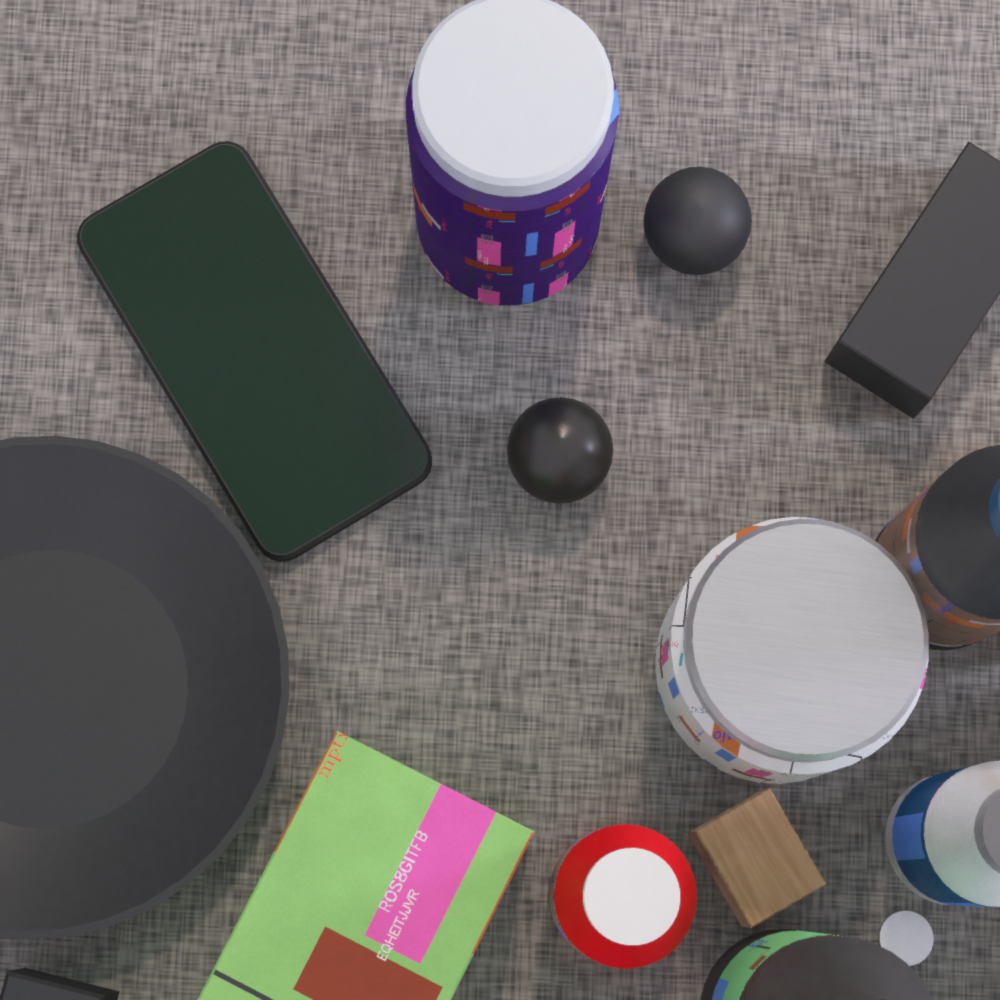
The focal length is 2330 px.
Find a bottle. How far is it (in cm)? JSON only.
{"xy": [623, 896], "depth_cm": 73.1}
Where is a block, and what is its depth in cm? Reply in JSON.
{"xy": [929, 291], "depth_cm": 84.1}
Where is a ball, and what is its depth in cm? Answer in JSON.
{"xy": [697, 220], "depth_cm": 84.1}
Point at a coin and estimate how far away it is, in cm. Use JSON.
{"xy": [907, 936], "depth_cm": 83.7}
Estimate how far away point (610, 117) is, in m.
0.751
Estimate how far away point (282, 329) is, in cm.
86.5
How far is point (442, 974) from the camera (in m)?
0.769
